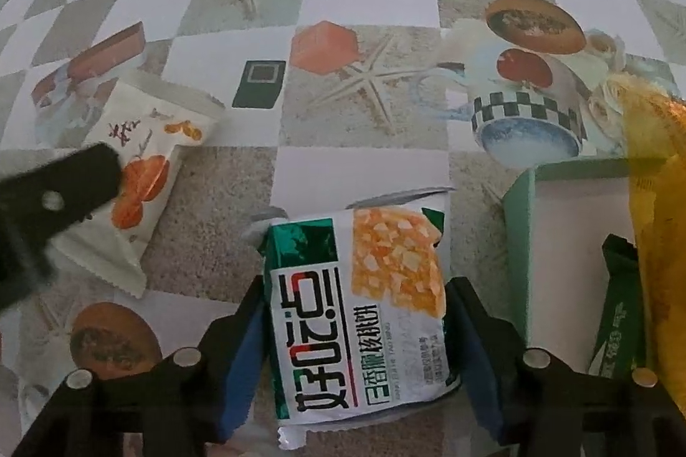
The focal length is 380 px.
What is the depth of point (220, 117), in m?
0.140
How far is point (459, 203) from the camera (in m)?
0.133
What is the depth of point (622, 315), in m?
0.097
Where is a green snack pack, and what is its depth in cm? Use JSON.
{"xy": [355, 296], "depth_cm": 9.5}
